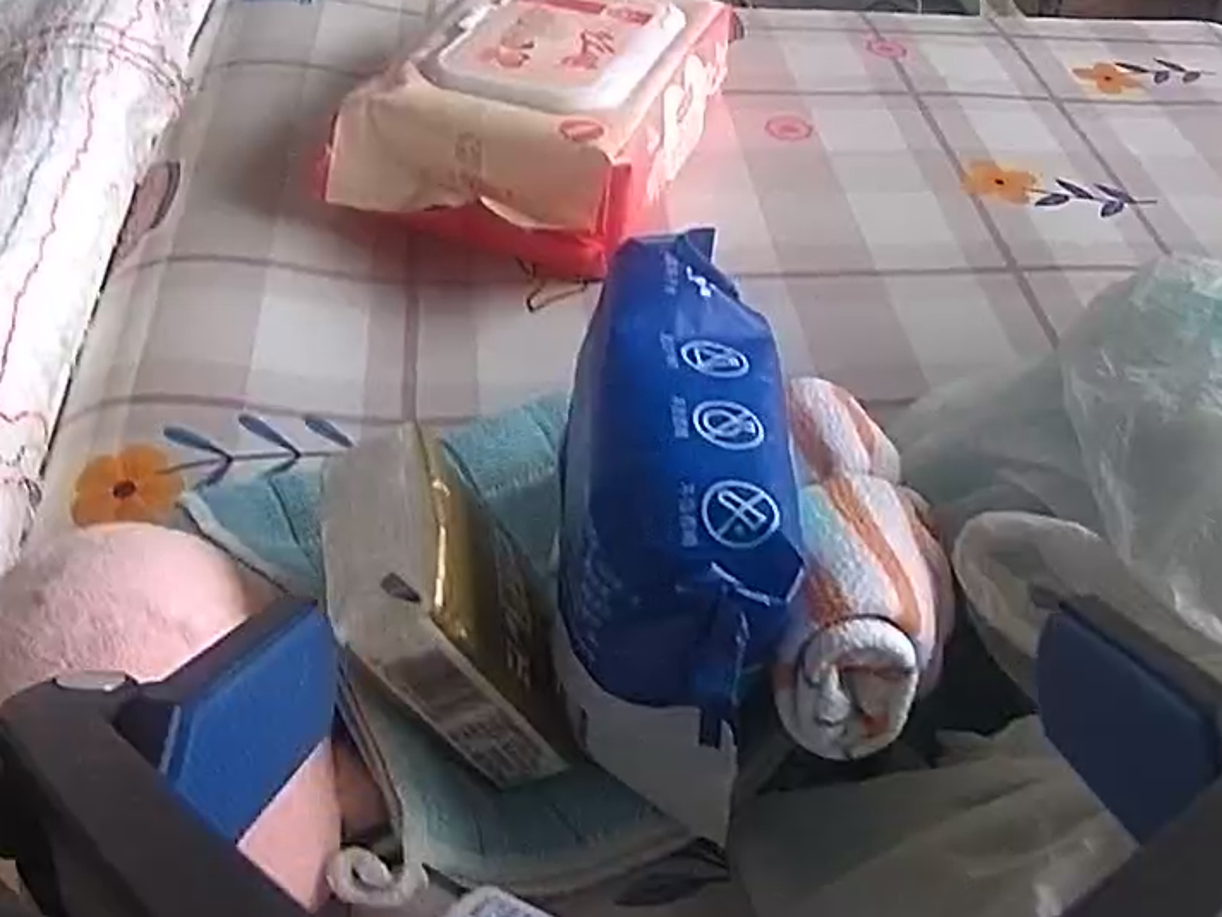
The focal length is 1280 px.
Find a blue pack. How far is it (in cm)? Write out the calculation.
Position in the image: (678, 473)
Edge pixels: (564, 482), (797, 488)
Apparent span = √((797 − 564)² + (488 − 482)²) = 233 px
Real span ≈ 5.0 cm
Distance from the camera = focal length × real span ÷ apparent span = 1280 × 5.0 ÷ 233 = 27.5 cm
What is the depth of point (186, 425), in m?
0.37
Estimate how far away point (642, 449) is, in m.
0.26
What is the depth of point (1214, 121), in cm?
61.0
